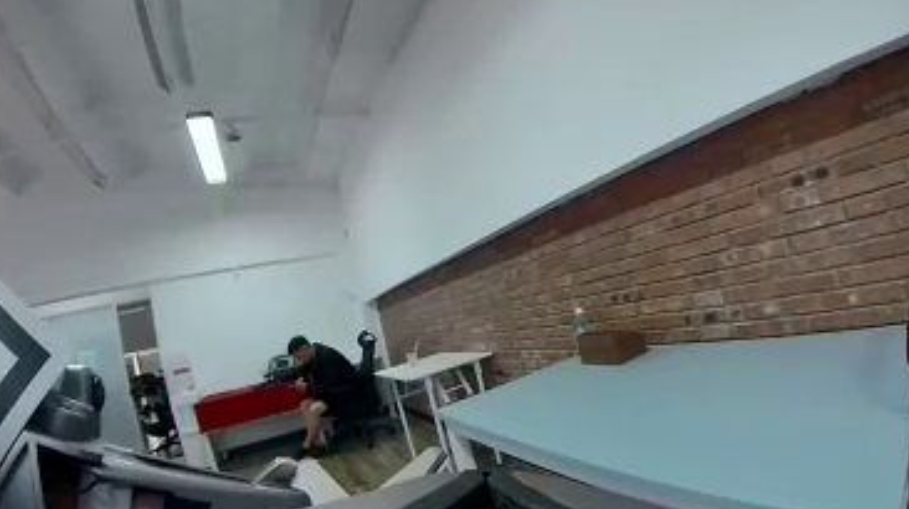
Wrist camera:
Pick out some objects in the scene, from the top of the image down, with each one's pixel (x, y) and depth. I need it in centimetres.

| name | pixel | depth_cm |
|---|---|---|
| brown box | [594, 346] | 130.6 |
| white table | [425, 371] | 226.1 |
| red table | [232, 408] | 321.5 |
| black chair | [371, 418] | 354.3 |

